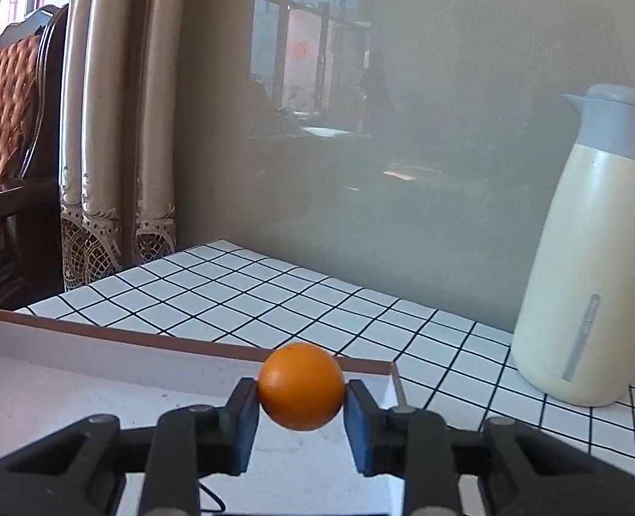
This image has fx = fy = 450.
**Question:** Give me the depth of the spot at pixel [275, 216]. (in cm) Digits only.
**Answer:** 64.1

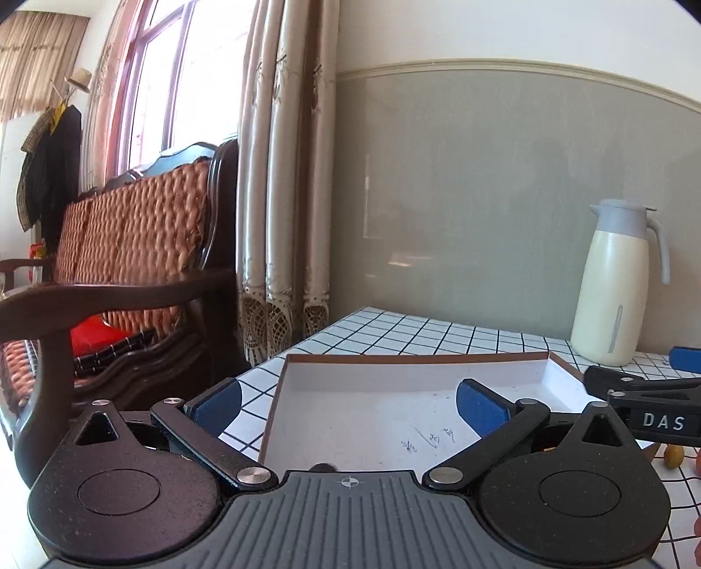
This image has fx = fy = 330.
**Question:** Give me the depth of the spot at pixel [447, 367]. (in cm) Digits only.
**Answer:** 36.2

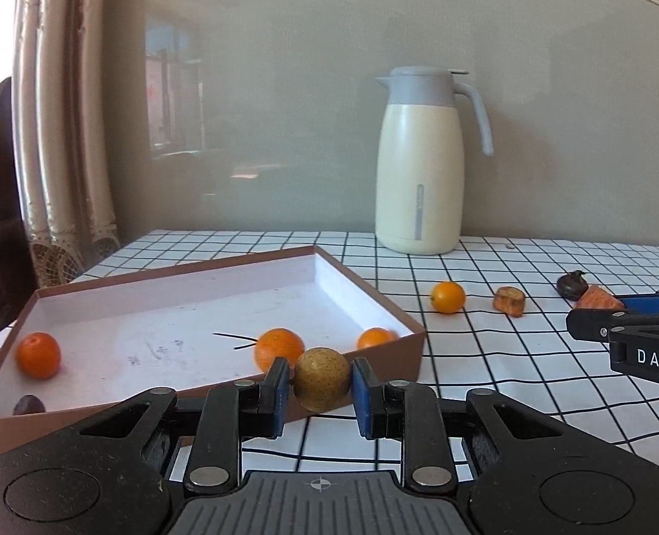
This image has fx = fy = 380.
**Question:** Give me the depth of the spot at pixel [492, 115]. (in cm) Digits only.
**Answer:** 59.0

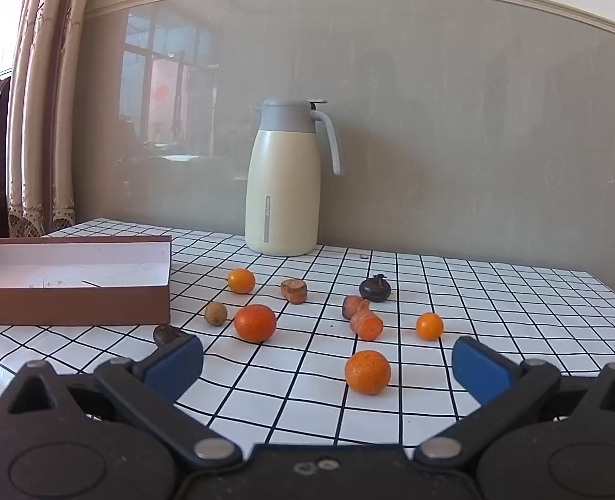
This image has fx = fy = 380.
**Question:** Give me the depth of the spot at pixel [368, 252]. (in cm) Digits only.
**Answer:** 74.2

